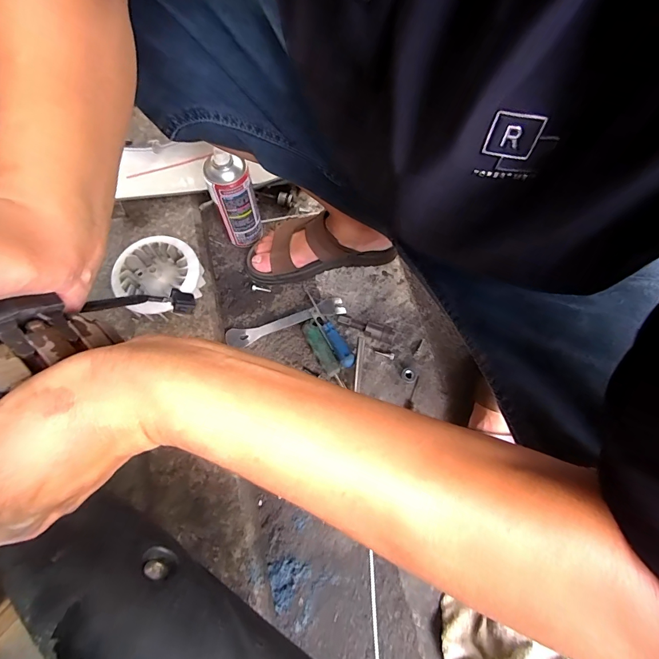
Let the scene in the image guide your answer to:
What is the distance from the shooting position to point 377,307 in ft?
2.056

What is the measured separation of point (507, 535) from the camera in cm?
14.0

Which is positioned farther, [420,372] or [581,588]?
[420,372]

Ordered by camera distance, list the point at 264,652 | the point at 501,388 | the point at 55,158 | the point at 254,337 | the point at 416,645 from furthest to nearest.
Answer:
the point at 254,337 > the point at 416,645 > the point at 501,388 > the point at 264,652 > the point at 55,158

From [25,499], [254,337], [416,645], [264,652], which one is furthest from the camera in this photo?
[254,337]

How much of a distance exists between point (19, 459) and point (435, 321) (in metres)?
0.569

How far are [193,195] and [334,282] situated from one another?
28.7cm

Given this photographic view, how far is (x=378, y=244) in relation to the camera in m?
0.597

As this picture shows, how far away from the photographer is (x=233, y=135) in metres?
0.374

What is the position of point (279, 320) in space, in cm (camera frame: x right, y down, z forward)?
(-8.2, -1.4, 61.3)

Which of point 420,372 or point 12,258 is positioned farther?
point 420,372

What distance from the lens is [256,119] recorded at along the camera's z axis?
0.361 metres

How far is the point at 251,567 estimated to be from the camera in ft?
1.471

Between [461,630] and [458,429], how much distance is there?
42.3cm

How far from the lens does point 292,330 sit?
2.005 feet

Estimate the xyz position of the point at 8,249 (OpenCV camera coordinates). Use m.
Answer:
(-0.121, -0.030, 0.141)

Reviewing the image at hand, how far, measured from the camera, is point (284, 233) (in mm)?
623

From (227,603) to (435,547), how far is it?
138 mm

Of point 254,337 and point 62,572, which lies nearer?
point 62,572

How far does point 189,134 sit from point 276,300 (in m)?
0.302

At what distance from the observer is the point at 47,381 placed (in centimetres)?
13.8

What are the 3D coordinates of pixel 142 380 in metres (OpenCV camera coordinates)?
(-0.074, 0.020, 0.149)

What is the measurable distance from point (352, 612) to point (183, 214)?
0.631 meters
